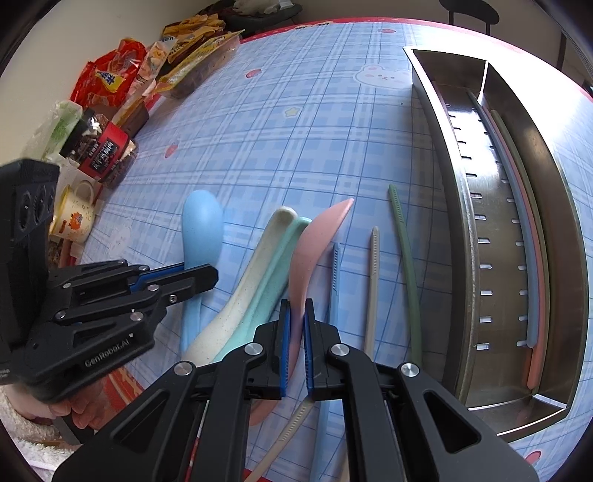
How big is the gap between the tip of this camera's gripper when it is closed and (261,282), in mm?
28

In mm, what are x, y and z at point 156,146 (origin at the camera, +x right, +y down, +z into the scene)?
(-213, -153, 278)

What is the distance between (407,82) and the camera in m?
0.162

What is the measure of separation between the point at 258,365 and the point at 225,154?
0.636 ft

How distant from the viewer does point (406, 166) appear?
13.8cm

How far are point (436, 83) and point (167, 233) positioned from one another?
304 millimetres

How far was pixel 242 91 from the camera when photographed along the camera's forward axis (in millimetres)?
242

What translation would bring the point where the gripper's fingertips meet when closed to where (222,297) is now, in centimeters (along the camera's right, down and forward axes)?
(-5.3, -0.1, 2.5)

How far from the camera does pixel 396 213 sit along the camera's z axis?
130 millimetres

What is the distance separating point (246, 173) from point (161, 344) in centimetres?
16.8

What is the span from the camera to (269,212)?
163 mm

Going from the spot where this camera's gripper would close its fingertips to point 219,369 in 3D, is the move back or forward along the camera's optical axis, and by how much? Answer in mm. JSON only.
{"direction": "back", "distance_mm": 63}

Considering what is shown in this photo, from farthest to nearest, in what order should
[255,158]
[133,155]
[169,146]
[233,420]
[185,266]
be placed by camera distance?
1. [133,155]
2. [169,146]
3. [255,158]
4. [185,266]
5. [233,420]

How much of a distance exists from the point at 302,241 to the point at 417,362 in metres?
0.091

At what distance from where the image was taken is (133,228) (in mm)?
228

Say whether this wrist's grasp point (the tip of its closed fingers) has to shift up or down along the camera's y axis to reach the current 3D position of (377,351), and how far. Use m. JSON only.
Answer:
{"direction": "down", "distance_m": 0.021}

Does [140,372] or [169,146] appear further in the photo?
[169,146]

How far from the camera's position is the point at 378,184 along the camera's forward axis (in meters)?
0.141

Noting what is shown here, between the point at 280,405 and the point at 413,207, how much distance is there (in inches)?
5.87

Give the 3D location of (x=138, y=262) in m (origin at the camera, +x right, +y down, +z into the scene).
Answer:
(-0.171, 0.017, 0.204)

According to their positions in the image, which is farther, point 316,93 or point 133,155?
point 133,155

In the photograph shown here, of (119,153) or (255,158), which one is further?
(119,153)

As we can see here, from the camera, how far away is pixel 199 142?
230mm

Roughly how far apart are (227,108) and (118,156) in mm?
209

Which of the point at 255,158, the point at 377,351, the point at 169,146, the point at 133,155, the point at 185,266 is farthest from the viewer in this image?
the point at 133,155

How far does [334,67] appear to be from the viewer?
20.2 cm

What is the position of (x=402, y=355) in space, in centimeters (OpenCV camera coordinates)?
(5.8, 5.9, 10.5)
